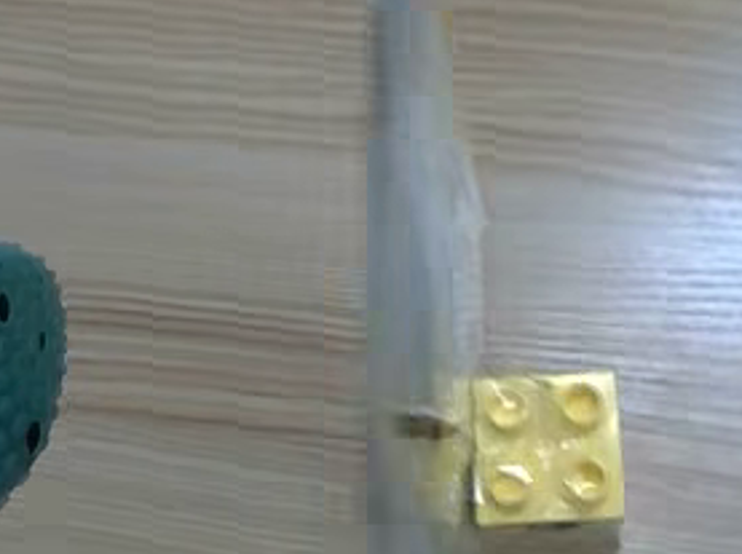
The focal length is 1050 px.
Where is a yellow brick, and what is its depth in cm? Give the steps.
Position in the image: (545, 429)
Edge pixels: (544, 377), (550, 522)
Apparent span = sqrt((550 - 544)^2 + (522 - 377)^2) = 145 px
Physical span: about 3.4 cm
Depth = focal length * physical span / apparent span = 1050 * 3.4 / 145 = 24.6 cm
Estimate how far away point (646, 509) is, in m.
0.28
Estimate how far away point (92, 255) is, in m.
0.32
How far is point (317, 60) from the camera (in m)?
0.34
